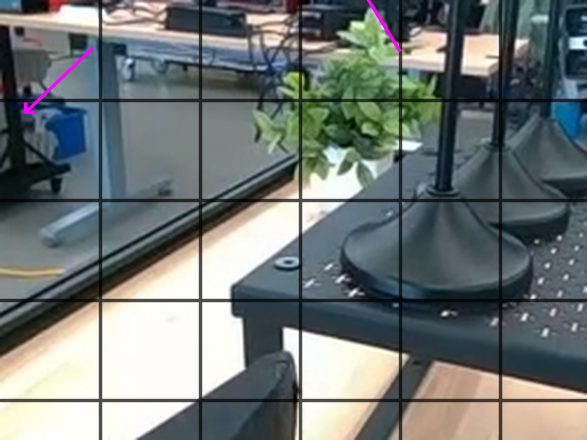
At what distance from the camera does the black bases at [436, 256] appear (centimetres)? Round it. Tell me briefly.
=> 24 centimetres or so.
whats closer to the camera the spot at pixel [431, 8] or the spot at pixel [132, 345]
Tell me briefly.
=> The spot at pixel [132, 345] is closer to the camera.
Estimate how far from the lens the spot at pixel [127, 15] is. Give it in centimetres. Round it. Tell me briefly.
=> That's 253 centimetres.
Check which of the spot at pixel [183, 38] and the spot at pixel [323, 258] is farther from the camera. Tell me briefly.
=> Probably the spot at pixel [183, 38].
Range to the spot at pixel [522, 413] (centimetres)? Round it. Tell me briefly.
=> The camera is 41 centimetres from the spot at pixel [522, 413].
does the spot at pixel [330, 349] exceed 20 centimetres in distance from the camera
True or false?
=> true
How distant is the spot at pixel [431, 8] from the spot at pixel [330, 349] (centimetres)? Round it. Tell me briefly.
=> Best guess: 205 centimetres.
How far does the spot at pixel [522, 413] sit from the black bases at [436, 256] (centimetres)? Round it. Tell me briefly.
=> It's about 21 centimetres.
